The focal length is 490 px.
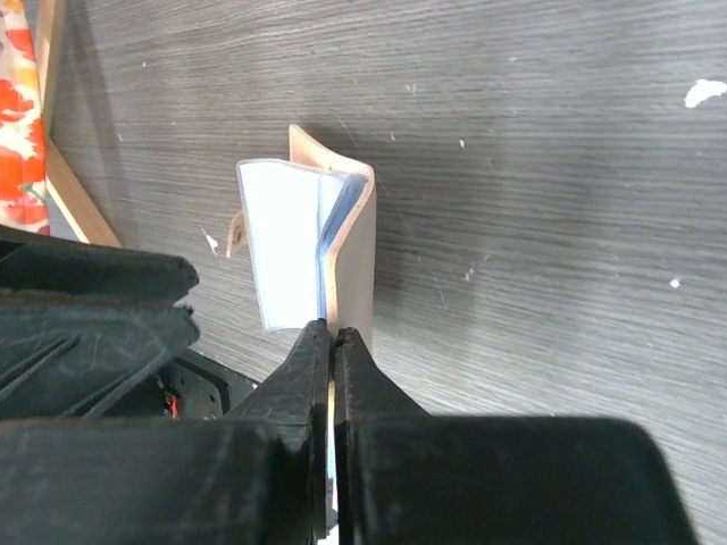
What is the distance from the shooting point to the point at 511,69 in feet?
0.613

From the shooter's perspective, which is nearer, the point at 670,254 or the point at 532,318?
the point at 670,254

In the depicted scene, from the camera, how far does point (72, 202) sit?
0.417 m

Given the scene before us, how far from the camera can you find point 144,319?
0.149 meters

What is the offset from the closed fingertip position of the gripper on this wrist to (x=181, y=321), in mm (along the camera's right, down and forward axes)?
(-49, -4, 4)

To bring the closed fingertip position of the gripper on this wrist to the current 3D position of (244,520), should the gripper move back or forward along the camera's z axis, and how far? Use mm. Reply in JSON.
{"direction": "back", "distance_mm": 117}

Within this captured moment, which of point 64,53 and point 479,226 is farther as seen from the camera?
point 64,53

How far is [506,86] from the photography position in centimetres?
19.0

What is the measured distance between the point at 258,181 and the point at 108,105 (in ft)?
0.754

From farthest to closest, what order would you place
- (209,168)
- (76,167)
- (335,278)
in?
(76,167), (209,168), (335,278)

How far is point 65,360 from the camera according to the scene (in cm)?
14.4

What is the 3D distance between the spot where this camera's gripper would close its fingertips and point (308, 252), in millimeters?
70

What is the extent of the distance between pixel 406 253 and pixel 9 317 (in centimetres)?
16.3

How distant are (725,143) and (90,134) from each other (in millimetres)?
420

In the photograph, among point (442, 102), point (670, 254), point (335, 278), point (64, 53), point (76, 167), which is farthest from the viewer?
point (76, 167)

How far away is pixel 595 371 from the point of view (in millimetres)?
201

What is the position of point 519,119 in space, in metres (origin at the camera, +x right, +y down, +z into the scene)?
(0.059, -0.058, 0.190)

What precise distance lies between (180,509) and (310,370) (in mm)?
73

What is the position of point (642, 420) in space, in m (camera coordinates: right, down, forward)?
(0.110, 0.058, 0.196)

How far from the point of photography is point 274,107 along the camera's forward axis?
10.41 inches

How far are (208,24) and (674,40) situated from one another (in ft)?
0.757

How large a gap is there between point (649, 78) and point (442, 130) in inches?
3.00

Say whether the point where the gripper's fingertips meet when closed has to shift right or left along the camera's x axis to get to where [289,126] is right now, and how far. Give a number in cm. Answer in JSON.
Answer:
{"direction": "left", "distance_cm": 3.1}

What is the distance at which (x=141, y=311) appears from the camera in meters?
0.148

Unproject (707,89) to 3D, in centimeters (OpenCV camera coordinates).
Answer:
(10.5, -5.6, 15.5)

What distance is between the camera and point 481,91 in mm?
196

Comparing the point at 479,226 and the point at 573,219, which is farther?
the point at 479,226
